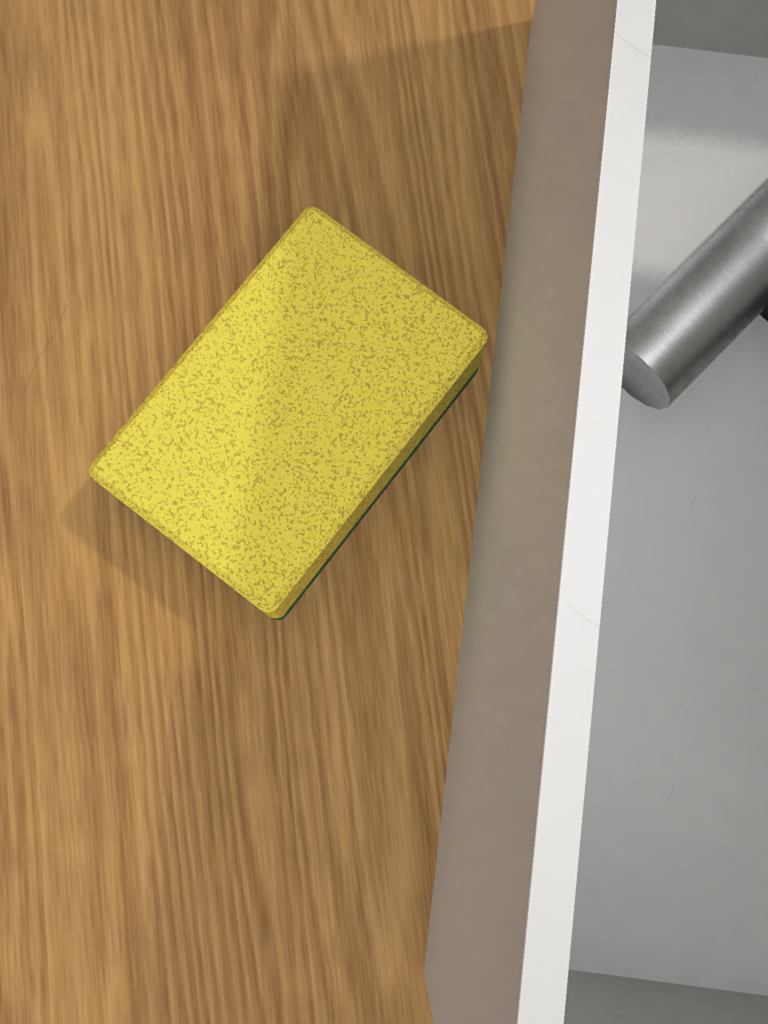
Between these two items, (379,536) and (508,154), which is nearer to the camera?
(379,536)

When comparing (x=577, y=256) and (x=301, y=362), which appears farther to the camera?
(x=301, y=362)

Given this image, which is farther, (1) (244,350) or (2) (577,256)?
(1) (244,350)

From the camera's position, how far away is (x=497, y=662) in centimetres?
20.8

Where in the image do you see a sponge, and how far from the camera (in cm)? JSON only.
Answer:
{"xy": [292, 411], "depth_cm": 29.0}

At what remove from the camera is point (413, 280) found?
0.976ft

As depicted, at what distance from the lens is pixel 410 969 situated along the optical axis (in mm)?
295

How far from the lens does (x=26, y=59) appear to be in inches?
13.50

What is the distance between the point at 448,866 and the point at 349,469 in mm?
107

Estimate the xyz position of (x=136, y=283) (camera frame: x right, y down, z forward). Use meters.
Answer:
(-0.078, -0.072, 0.330)

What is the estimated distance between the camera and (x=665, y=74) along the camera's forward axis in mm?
340

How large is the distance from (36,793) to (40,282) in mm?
157

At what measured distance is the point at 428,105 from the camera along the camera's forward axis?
1.119 ft

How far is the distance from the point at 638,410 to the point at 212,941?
200 millimetres

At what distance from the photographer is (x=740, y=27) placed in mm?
329

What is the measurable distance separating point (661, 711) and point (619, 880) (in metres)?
0.049

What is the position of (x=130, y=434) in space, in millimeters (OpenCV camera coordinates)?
(-70, -21, 288)

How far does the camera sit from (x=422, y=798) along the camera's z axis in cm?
30.3
